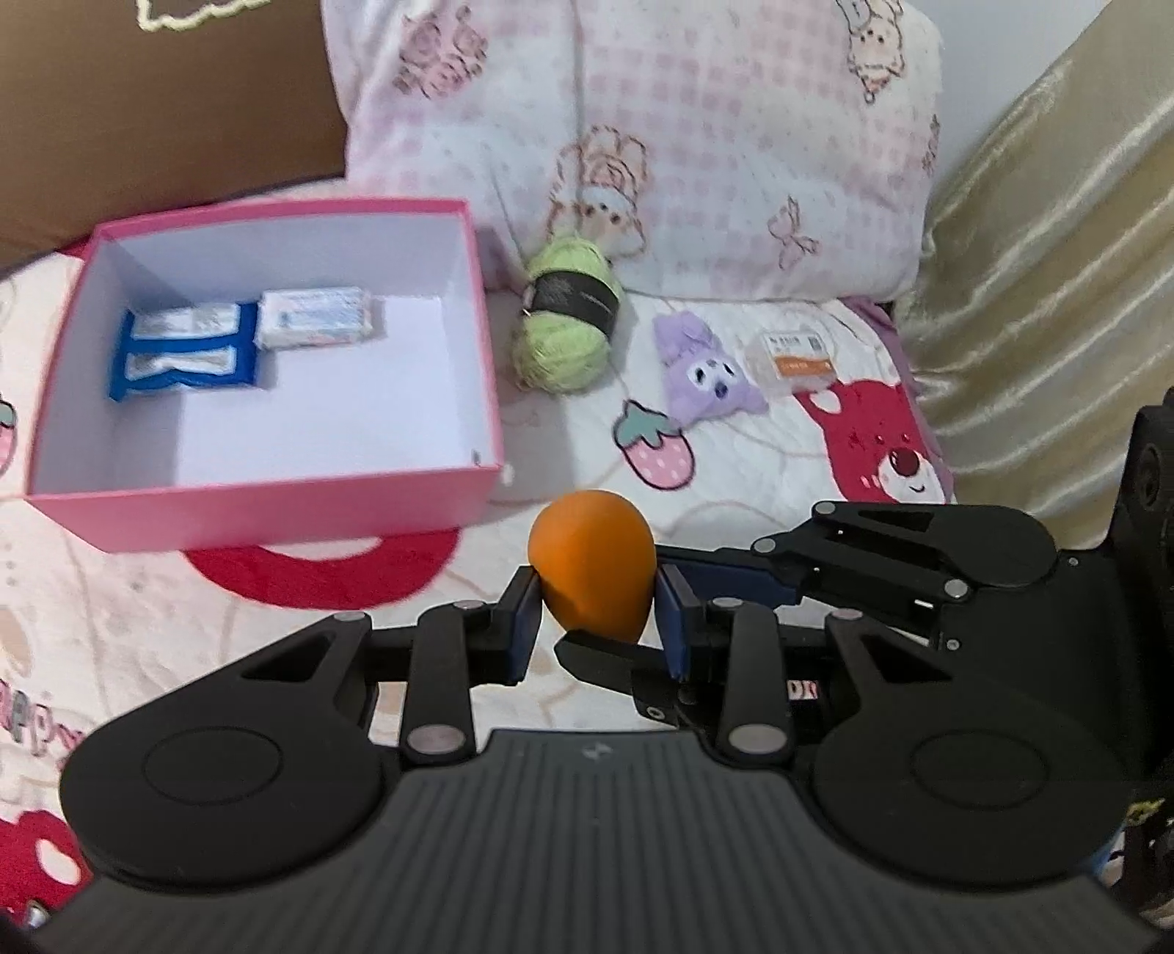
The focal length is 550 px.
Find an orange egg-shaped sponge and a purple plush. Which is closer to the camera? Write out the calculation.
Orange egg-shaped sponge: at (593, 551), depth ≈ 15.0 cm
Purple plush: at (706, 382), depth ≈ 45.3 cm
Comparison: 15.0 < 45.3
Answer: orange egg-shaped sponge
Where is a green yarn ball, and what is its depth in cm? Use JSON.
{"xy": [560, 352], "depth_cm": 39.2}
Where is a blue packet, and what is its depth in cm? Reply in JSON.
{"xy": [202, 346], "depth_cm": 32.6}
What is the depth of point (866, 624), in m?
0.090
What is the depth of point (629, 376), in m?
0.469
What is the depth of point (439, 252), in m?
0.387
